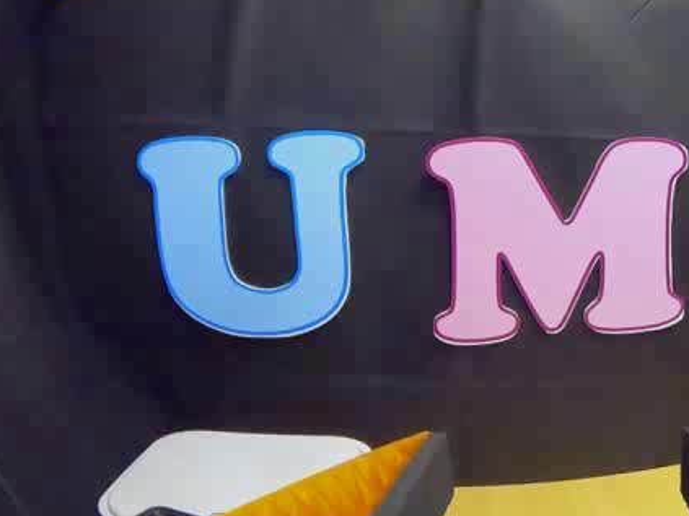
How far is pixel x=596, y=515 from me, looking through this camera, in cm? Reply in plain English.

The depth of pixel x=596, y=515 is 66.1 cm.

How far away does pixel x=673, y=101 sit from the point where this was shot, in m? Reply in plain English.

The estimated depth of pixel x=673, y=101 from the camera is 0.588 m.

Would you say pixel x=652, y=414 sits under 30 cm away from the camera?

no

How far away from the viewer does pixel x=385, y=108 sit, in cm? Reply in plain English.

Relative to the camera, pixel x=385, y=108 sits at a depth of 68.6 cm.

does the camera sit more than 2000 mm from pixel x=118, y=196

no

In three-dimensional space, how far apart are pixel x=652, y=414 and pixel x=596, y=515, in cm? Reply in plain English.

The distance separating pixel x=652, y=414 and pixel x=596, y=515 is roughly 21.1 cm.

